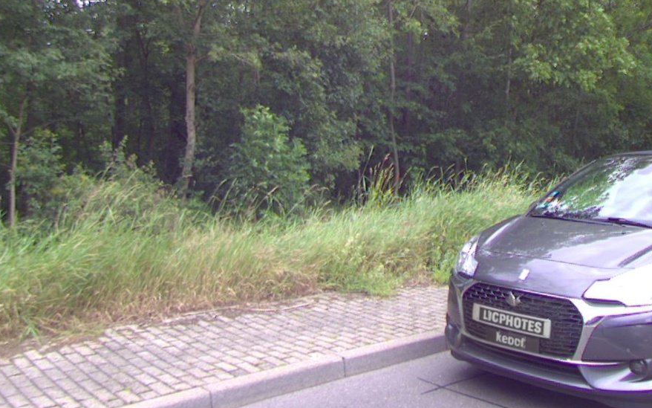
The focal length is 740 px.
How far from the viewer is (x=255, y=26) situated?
11.6m

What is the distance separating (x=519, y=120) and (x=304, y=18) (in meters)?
11.9

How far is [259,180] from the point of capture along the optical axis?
11.3 m

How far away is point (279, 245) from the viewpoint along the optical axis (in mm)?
6655

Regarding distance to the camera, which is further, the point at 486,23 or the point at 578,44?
the point at 486,23

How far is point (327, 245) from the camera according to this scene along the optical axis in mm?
6915

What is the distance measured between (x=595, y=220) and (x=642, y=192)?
7.01 ft

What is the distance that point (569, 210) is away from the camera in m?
5.10

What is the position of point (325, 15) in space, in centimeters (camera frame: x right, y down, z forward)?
(-1, -312, 1252)

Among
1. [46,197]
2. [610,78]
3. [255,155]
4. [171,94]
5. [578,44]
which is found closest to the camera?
[46,197]

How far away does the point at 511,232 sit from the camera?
4950 millimetres

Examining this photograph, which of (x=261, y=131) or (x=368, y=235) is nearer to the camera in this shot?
(x=368, y=235)

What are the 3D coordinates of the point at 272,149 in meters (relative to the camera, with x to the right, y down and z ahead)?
(-0.83, -0.82, 11.43)

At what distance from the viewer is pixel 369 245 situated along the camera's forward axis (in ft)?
23.7

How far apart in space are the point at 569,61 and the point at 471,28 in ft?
12.0

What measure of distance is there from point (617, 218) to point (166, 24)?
797 cm

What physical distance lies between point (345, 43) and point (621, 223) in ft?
29.8

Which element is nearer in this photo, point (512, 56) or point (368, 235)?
point (368, 235)

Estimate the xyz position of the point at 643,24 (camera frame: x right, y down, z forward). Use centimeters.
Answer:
(848, -460, 1931)

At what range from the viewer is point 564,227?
4.63 meters

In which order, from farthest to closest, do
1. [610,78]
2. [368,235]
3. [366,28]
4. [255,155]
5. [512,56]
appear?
[512,56], [610,78], [366,28], [255,155], [368,235]

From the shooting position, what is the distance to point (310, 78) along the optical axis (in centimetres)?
1202

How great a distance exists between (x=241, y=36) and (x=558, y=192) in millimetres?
7042
